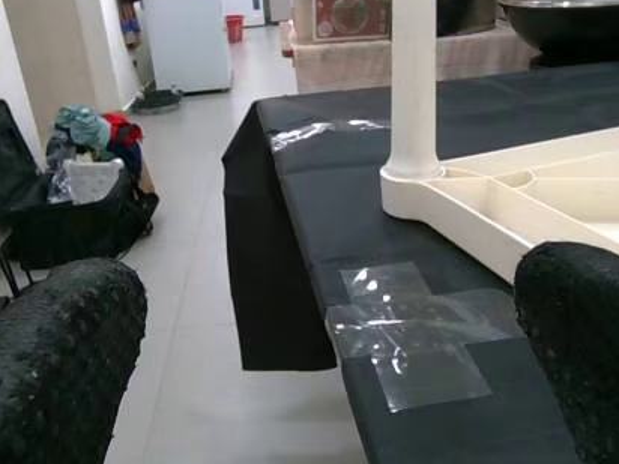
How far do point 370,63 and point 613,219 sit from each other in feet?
3.390

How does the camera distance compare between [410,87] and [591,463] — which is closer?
[591,463]

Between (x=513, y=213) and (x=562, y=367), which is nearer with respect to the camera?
(x=562, y=367)

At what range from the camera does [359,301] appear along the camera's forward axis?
16.28 inches

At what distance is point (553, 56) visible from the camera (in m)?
1.187

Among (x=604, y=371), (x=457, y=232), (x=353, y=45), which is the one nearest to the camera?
(x=604, y=371)

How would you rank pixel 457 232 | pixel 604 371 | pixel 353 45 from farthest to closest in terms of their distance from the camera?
1. pixel 353 45
2. pixel 457 232
3. pixel 604 371

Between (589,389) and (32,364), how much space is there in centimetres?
7.1

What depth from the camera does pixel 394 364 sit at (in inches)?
13.75

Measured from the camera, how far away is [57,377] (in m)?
0.070

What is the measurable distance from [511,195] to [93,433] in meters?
0.430

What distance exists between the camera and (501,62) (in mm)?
1425

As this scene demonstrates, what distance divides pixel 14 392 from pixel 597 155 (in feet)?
1.729

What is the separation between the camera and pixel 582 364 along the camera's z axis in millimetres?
85

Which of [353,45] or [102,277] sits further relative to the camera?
[353,45]

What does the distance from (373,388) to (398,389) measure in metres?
0.014

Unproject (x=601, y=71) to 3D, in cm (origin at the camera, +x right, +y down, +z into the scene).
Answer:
(43.9, -24.3, 93.3)

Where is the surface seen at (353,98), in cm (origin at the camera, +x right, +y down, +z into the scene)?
(6.5, -20.1, 91.7)

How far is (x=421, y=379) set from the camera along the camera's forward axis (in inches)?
13.19

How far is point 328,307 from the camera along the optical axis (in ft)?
1.355

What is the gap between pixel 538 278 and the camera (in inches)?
3.78

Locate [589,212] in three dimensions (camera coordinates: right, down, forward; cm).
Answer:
(21.3, -1.5, 47.4)
